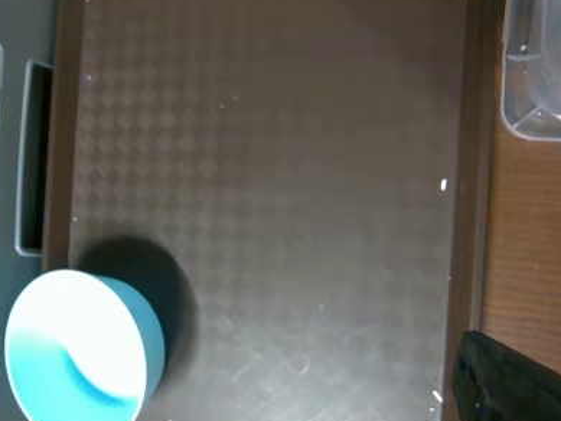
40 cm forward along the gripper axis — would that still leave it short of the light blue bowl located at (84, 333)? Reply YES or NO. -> NO
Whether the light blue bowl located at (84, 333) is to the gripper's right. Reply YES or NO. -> NO
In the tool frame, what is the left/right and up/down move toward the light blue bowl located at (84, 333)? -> left by 10.2 cm, down by 17.2 cm
